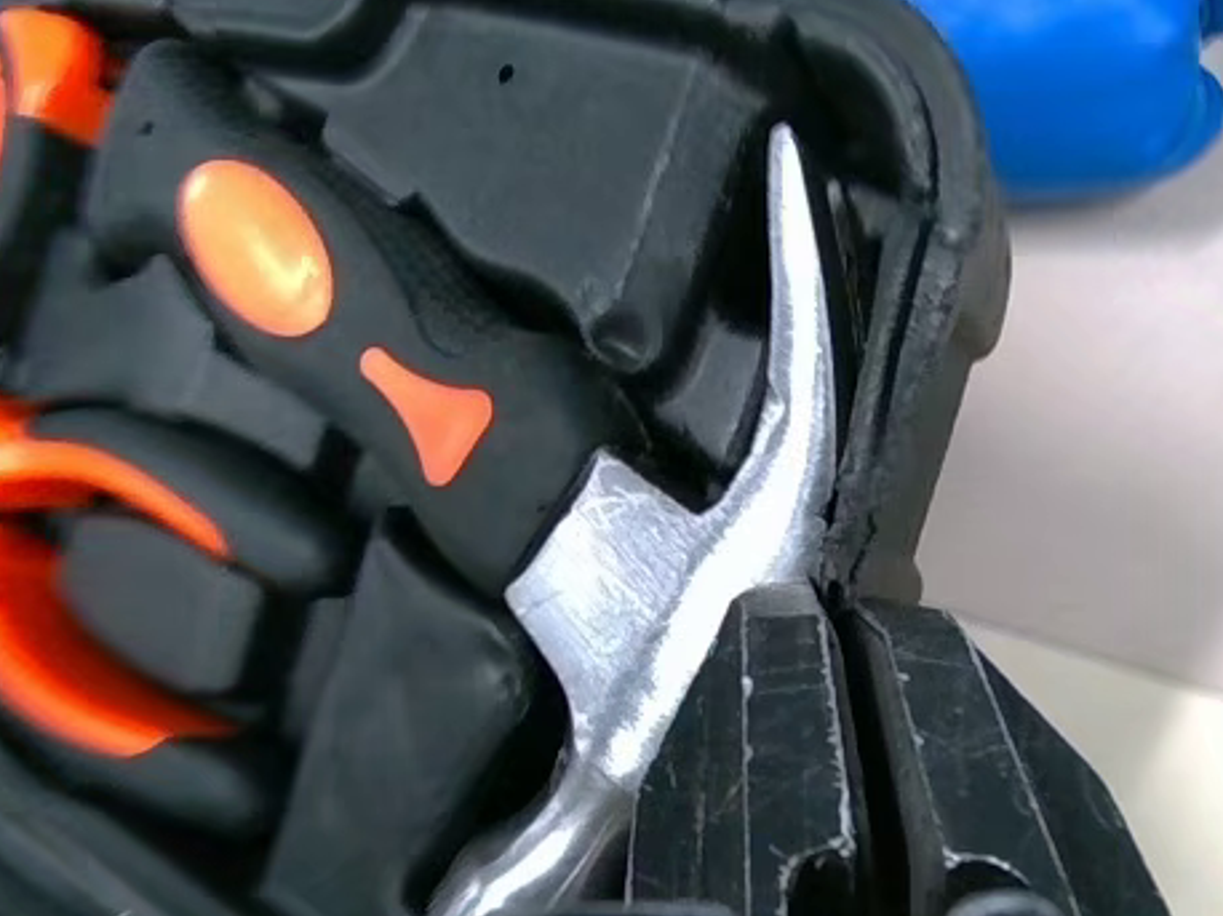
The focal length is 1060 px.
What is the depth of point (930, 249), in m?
0.117
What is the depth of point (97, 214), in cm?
16.1
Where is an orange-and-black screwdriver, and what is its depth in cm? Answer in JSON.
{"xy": [335, 292], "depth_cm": 14.2}
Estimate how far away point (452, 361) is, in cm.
13.6
